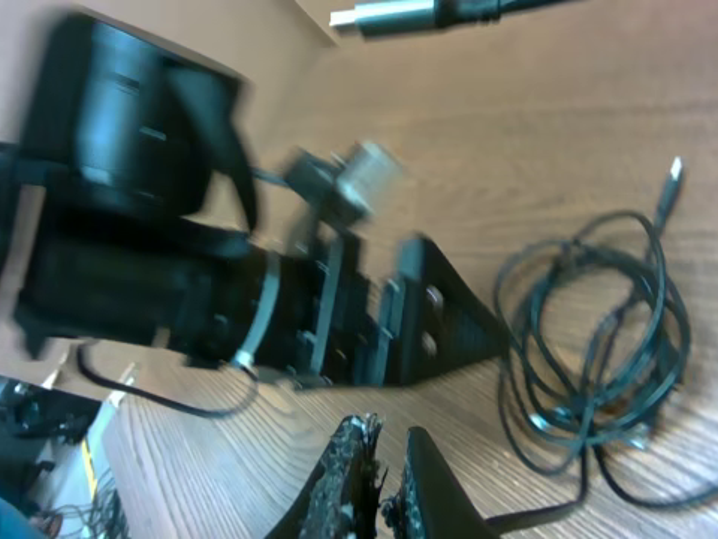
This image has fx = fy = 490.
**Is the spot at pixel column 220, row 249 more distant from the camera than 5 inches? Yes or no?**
yes

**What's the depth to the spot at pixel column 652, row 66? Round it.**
~15 inches

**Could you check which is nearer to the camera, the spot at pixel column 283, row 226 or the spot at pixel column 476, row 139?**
the spot at pixel column 476, row 139

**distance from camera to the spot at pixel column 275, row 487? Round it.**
~19 inches

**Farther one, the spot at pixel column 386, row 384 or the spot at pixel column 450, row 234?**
the spot at pixel column 450, row 234

